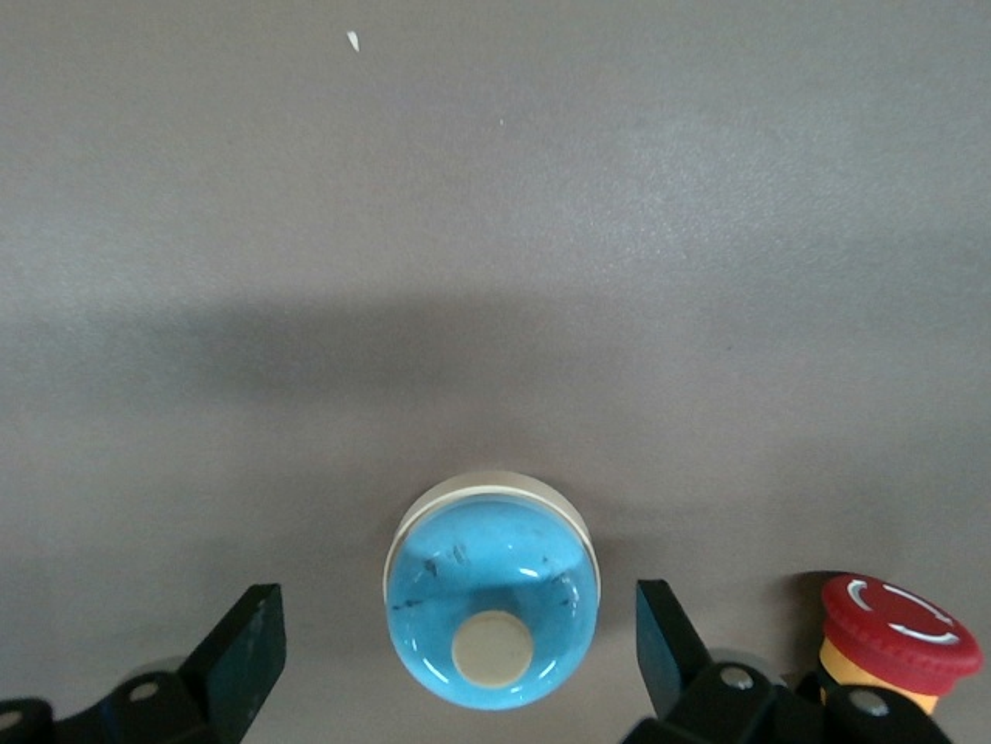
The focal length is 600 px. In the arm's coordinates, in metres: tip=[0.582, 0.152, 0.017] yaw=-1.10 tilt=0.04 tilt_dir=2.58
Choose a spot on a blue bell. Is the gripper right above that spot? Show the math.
Blue bell: at (493, 589)
Spot straight below the gripper: (459, 592)
Offset right in the image ~ 0.009 m
Offset up in the image ~ 0.008 m
Image right, in the arm's axes = (cos(yaw), sin(yaw)) = (cos(-1.10), sin(-1.10)) = (0.454, -0.891)
Image up, in the arm's axes = (-sin(yaw), cos(yaw)) = (0.891, 0.454)
Move = offset right * image right + offset up * image up = 0.009 * (0.454, -0.891) + 0.008 * (0.891, 0.454) = (0.011, -0.004) m
Goal = tip + move = (0.582, 0.152) + (0.011, -0.004) = (0.593, 0.148) m
Length of the move = sqrt(0.011**2 + (-0.004)**2) = 0.012 m
Lined up (within 0.02 m)? 0.012 < 0.02, so yes
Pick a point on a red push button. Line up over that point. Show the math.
Red push button: at (898, 622)
Spot straight below the gripper: (459, 592)
Offset right in the image ~ 0.119 m
Offset up in the image ~ -0.009 m
Image right, in the arm's axes = (cos(yaw), sin(yaw)) = (cos(-1.10), sin(-1.10)) = (0.454, -0.891)
Image up, in the arm's axes = (-sin(yaw), cos(yaw)) = (0.891, 0.454)
Move = offset right * image right + offset up * image up = 0.119 * (0.454, -0.891) + (-0.009) * (0.891, 0.454) = (0.046, -0.110) m
Goal = tip + move = (0.582, 0.152) + (0.046, -0.110) = (0.628, 0.042) m
Length of the move = sqrt(0.046**2 + (-0.110)**2) = 0.119 m
Lined up to begin with (within 0.02 m)? 0.119 >= 0.02, so no
